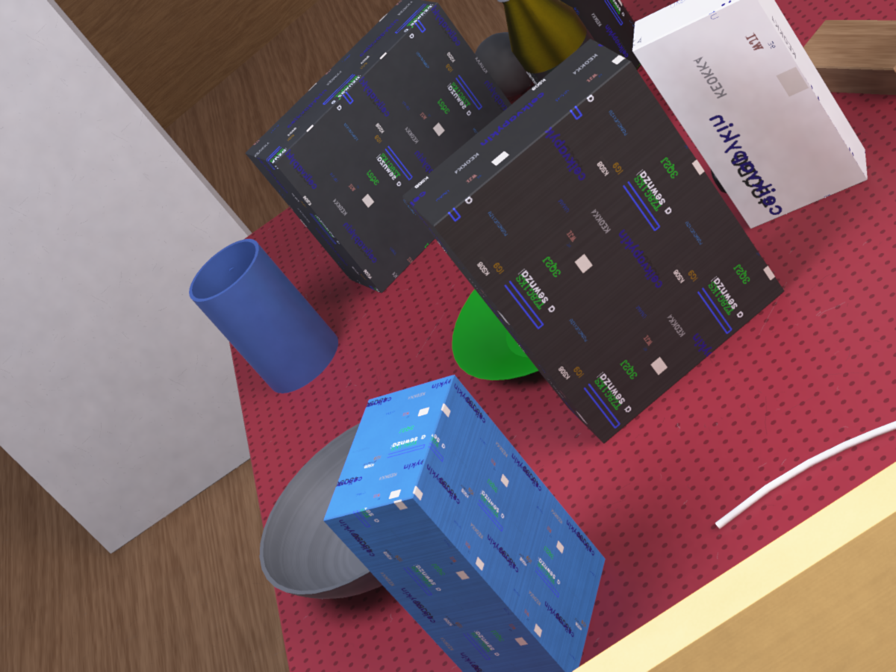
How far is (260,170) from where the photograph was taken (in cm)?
157.2

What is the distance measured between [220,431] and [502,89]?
1655mm

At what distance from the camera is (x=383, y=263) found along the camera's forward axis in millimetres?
1586

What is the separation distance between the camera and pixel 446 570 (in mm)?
1082

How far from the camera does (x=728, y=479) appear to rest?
3.870ft

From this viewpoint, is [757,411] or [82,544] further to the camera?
[82,544]

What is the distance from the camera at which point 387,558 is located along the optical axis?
3.569 ft

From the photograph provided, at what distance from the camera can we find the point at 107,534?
10.796 feet

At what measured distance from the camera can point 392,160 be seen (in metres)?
1.569

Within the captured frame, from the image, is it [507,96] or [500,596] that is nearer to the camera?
[500,596]

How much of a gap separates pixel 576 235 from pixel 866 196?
0.225 metres

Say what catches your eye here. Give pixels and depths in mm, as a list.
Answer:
- mug (263,316): 1521 mm

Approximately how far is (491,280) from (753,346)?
0.186 meters

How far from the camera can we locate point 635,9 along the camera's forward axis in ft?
5.556

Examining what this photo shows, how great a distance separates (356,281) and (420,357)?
163 millimetres

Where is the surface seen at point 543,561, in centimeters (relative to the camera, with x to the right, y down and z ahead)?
(5.6, 13.2, 113.4)

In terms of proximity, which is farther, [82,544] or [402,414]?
[82,544]

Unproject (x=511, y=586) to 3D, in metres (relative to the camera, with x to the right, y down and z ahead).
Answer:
(0.036, 0.143, 1.100)
